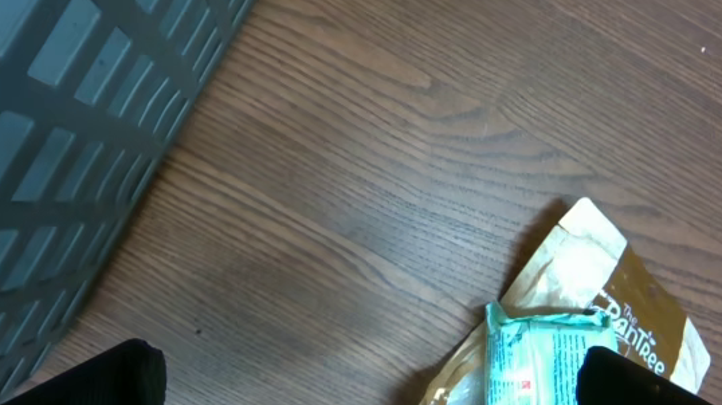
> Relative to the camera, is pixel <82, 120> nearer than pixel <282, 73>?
yes
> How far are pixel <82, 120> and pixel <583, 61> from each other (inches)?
11.9 inches
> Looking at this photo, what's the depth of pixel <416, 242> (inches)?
11.4 inches
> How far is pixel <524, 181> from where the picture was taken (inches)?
11.6 inches
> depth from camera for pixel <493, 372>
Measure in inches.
10.0 inches
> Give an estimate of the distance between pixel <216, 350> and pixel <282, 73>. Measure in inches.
7.2 inches
